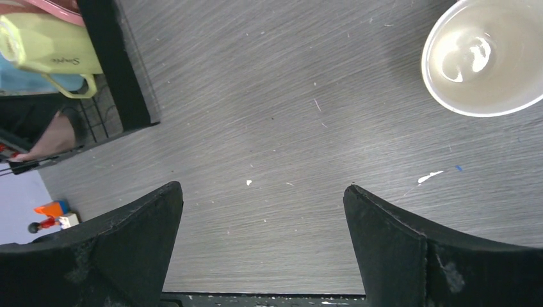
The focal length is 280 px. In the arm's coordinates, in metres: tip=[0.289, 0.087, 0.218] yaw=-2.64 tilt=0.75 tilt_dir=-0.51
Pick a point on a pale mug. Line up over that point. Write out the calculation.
Pale mug: at (483, 47)
Going straight down, the gripper lands at: (342, 132)
Gap right in the picture ≈ 0.123 m
Gap up in the picture ≈ 0.089 m
Picture right, in the arm's axes = (cos(yaw), sin(yaw)) = (cos(-2.64), sin(-2.64)) = (-0.877, -0.481)
Picture up, in the arm's axes = (-sin(yaw), cos(yaw)) = (0.481, -0.877)
Move = gap right × picture right + gap up × picture up = 0.123 × (-0.877, -0.481) + 0.089 × (0.481, -0.877) = (-0.065, -0.137) m
Target = tip + move = (0.289, 0.087) + (-0.065, -0.137) = (0.224, -0.050) m
Length of the move = √((-0.065)² + (-0.137)²) = 0.152 m
Lined up already (within 0.02 m)? 0.152 ≥ 0.02, so no
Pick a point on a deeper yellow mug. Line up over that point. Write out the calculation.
Deeper yellow mug: at (46, 45)
Going straight down, the gripper lands at: (342, 132)
Gap right in the picture ≈ -0.353 m
Gap up in the picture ≈ 0.105 m
Picture right, in the arm's axes = (cos(yaw), sin(yaw)) = (cos(-2.64), sin(-2.64)) = (-0.877, -0.481)
Picture up, in the arm's axes = (-sin(yaw), cos(yaw)) = (0.481, -0.877)
Move = gap right × picture right + gap up × picture up = -0.353 × (-0.877, -0.481) + 0.105 × (0.481, -0.877) = (0.360, 0.078) m
Target = tip + move = (0.289, 0.087) + (0.360, 0.078) = (0.649, 0.165) m
Length of the move = √(0.360² + 0.078²) = 0.368 m
Lined up already (within 0.02 m)? 0.368 ≥ 0.02, so no
